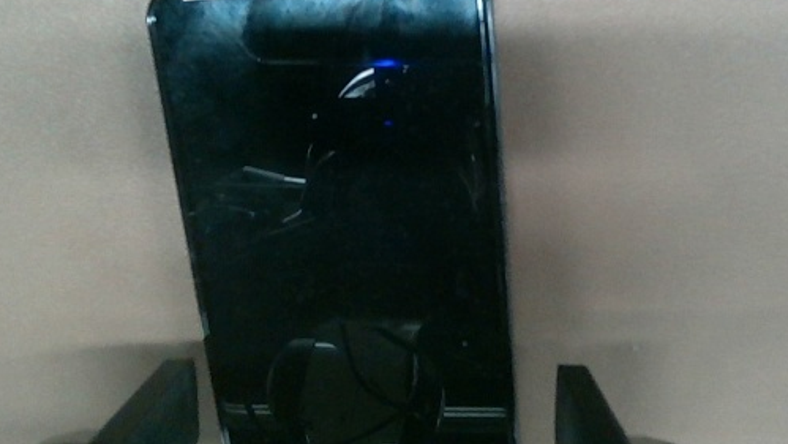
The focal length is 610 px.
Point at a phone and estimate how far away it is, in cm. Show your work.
Location: (329, 97)
Edges: (192, 264), (504, 243)
Apparent size = √((504 − 192)² + (264 − 243)²) = 313 px
Real size ≈ 6.9 cm
Depth = focal length × real size / apparent size = 610 × 6.9 / 313 = 13.4 cm
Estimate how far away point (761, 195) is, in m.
0.146
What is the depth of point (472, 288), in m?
0.135
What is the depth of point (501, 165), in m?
0.131
